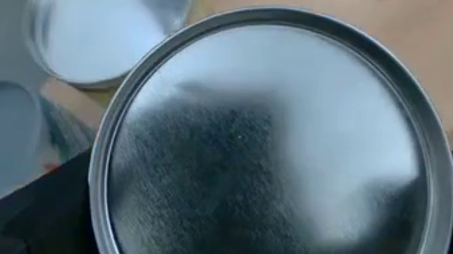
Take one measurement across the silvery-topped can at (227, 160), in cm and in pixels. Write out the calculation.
Real size: about 6.5 cm
Edge pixels: (91, 160), (452, 160)
Size in pixels = 452 - 91 = 361 px
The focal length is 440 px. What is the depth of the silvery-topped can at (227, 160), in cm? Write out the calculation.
Distance = focal length * real size / size in pixels = 440 * 6.5 / 361 = 7.9 cm
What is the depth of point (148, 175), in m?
0.080
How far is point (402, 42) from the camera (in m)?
0.228
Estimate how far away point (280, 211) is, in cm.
7.7
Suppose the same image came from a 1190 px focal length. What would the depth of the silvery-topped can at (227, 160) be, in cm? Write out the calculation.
Distance = focal length * real size / size in pixels = 1190 * 6.5 / 361 = 21.4 cm
